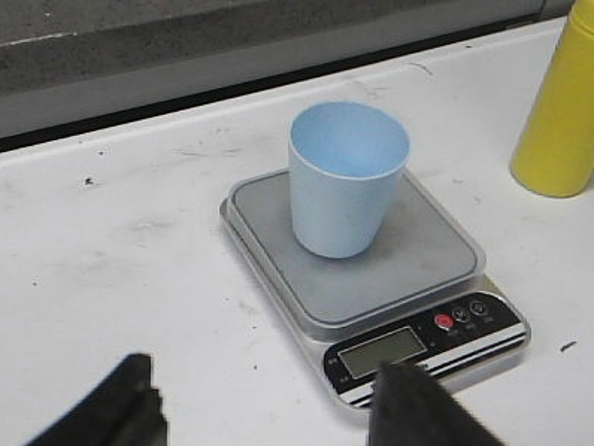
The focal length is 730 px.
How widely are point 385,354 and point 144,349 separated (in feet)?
0.506

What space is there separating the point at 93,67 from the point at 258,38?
0.478 ft

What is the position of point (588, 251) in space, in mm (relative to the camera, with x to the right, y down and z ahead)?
(225, 22, 572)

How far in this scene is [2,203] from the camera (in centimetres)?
55.1

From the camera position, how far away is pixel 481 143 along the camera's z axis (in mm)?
659

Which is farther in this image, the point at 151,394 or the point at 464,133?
the point at 464,133

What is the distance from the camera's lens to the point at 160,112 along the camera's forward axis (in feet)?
2.150

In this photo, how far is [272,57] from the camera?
675mm

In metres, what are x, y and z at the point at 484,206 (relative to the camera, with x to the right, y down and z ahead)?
(0.152, -0.013, 0.598)

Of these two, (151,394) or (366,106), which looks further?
(366,106)

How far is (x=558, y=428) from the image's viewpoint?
1.490 ft

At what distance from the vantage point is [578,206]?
608 mm

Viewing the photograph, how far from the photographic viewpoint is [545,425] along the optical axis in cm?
45.5

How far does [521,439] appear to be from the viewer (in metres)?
0.446

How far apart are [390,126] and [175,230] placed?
0.185m

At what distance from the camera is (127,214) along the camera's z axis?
555 mm

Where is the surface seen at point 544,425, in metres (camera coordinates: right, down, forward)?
(0.152, 0.125, 0.455)

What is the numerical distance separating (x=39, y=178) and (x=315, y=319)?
0.869ft

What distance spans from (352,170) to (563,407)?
7.95 inches

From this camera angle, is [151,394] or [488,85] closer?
[151,394]

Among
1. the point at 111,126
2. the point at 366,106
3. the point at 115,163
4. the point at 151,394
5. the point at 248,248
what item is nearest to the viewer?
the point at 151,394

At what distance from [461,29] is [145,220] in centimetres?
42.3

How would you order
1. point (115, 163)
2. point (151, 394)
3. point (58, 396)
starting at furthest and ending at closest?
point (115, 163), point (58, 396), point (151, 394)
